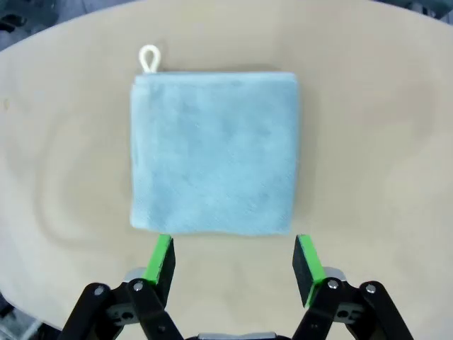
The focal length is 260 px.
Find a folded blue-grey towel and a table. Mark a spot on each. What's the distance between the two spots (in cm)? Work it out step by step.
Folded blue-grey towel: at (212, 152), depth ≈ 26.4 cm
Table: at (382, 142), depth ≈ 24.9 cm
Offset in the image plane ≈ 18.8 cm
Depth offset = 26.4 − 24.9 = 1.5 cm
Straight-line distance = √(offset in the image plane² + depth offset²) = √(18.8² + 1.5²) = 18.9 cm
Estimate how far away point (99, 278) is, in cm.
35.4
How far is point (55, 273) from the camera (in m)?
0.373
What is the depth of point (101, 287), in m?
0.091
